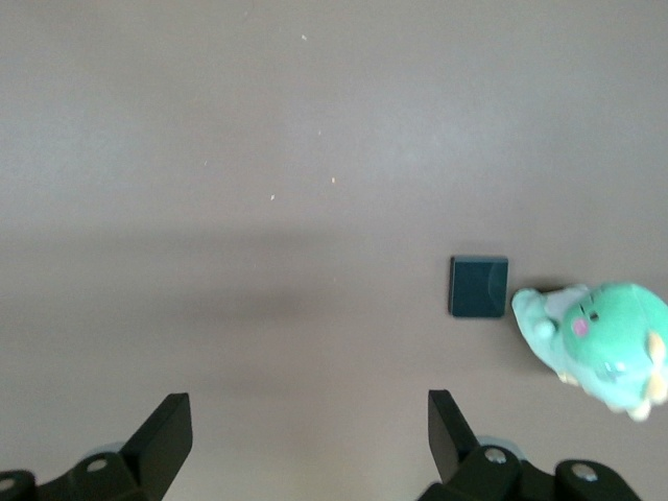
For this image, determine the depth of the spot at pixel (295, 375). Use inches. Approx. 22.6 in
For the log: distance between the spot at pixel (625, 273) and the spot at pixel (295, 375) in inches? Approx. 18.3 in
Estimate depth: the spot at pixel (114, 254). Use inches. Approx. 21.7 in
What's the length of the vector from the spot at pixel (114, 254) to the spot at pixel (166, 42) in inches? Approx. 11.2 in
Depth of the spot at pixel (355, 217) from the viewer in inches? Approx. 20.9 in
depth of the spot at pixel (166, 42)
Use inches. Approx. 19.6 in
